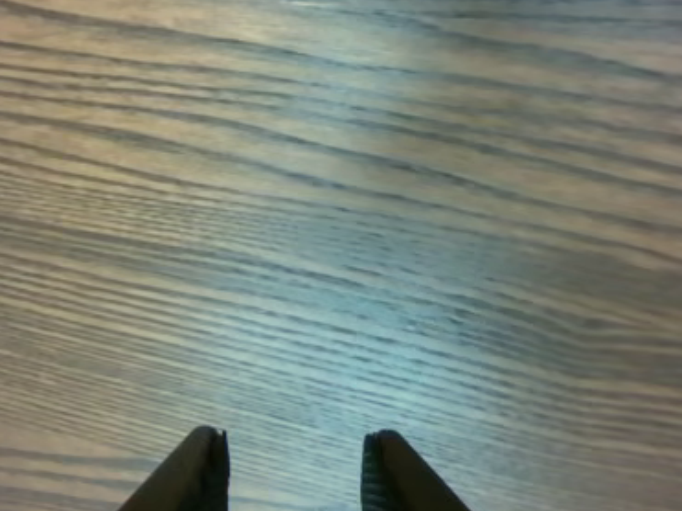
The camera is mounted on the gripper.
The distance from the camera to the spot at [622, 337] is 17.0 cm.
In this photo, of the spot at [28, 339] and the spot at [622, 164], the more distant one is the spot at [28, 339].
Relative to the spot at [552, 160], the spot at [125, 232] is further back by 2.8 cm.
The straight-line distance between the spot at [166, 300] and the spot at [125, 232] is 2.6 cm.
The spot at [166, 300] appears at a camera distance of 19.0 cm.
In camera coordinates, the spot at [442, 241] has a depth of 16.7 cm.
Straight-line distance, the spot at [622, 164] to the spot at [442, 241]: 4.8 cm.
